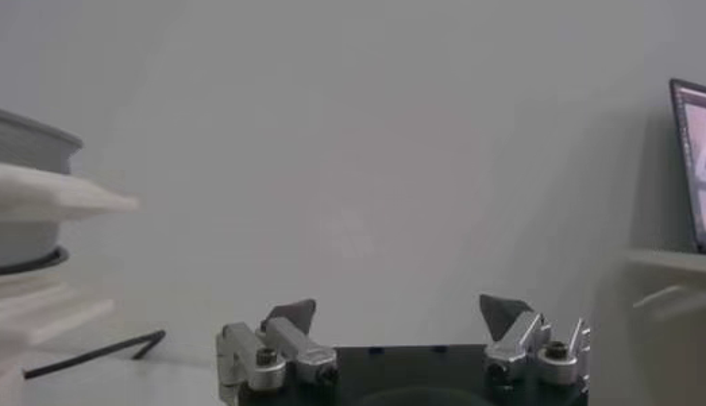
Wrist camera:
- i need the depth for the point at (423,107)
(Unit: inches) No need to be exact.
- That's 23 inches.
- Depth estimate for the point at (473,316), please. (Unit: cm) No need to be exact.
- Around 58 centimeters.
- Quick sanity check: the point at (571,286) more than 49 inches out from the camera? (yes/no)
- No.
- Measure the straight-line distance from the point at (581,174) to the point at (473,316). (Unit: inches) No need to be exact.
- Around 10 inches, point to point.
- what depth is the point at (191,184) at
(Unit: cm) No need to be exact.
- 55 centimeters, roughly.
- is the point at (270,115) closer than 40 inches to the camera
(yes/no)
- Yes.
